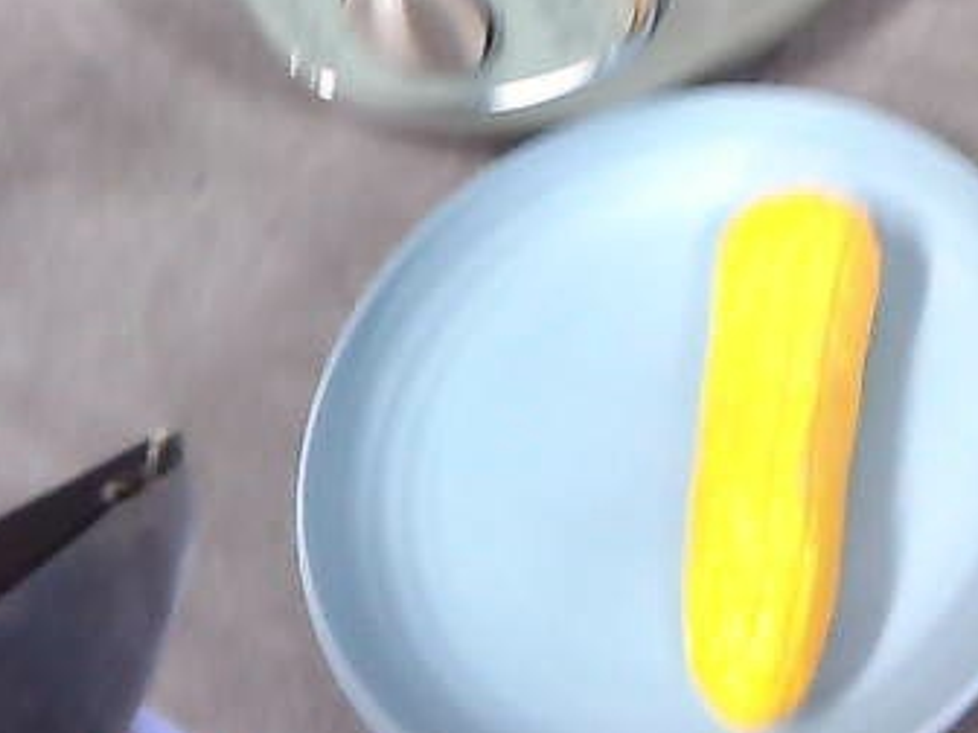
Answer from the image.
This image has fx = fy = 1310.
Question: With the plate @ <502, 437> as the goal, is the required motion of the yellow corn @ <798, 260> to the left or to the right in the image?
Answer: Left.

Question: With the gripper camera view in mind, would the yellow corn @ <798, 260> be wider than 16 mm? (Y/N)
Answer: Y.

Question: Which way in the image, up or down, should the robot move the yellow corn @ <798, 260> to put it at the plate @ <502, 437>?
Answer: Down.

